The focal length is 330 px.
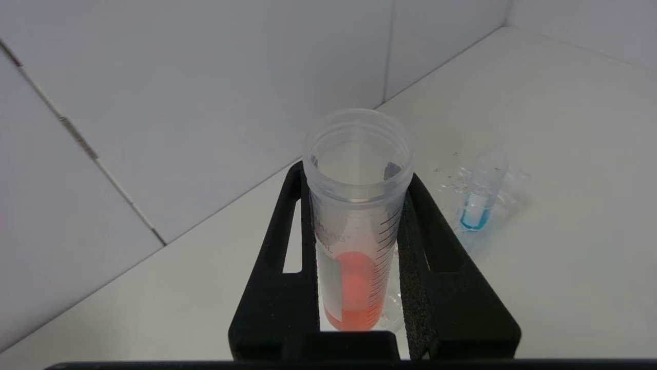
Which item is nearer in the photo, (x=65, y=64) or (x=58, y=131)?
(x=65, y=64)

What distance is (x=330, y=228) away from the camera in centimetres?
11.0

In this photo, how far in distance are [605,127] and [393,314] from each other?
45.9 centimetres

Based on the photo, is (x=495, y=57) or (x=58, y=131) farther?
(x=495, y=57)

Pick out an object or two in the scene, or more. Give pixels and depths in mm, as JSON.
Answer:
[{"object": "tube", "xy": [354, 246], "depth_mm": 112}]

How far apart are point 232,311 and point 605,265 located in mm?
414

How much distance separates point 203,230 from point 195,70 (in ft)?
0.674

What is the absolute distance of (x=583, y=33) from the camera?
0.644m

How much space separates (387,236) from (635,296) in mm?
390

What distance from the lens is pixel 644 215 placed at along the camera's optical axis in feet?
1.318

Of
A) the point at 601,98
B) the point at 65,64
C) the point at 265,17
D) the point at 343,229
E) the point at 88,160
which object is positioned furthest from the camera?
the point at 601,98

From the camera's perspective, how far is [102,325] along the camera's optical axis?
35.2 cm

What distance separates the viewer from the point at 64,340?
342 millimetres

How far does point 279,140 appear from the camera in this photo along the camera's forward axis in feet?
1.482

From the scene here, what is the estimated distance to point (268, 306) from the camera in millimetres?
71

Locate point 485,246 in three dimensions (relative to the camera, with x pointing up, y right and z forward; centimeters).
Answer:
(-7.5, 18.9, 38.8)

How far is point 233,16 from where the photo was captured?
1.013 ft

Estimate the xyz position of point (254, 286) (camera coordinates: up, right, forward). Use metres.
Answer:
(-0.024, -0.016, 0.075)
